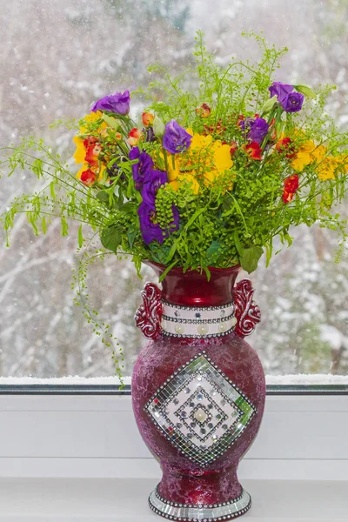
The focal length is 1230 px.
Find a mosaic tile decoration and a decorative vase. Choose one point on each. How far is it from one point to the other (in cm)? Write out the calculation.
Mosaic tile decoration: at (200, 411), depth ~ 146.5 cm
Decorative vase: at (197, 390), depth ~ 146.6 cm
Offset across the image ~ 2.5 cm
Depth offset = 146.6 - 146.5 = 0.1 cm
Distance = sqrt(offset across the image**2 + depth offset**2) = sqrt(2.5**2 + 0.1**2) = 2.5 cm
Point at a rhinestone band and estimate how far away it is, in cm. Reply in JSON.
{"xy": [199, 509], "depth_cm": 150.8}
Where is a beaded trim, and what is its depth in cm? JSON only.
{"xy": [197, 320], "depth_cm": 148.5}
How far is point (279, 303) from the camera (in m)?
1.78
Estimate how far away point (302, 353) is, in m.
1.78
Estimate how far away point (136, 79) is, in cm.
176.5
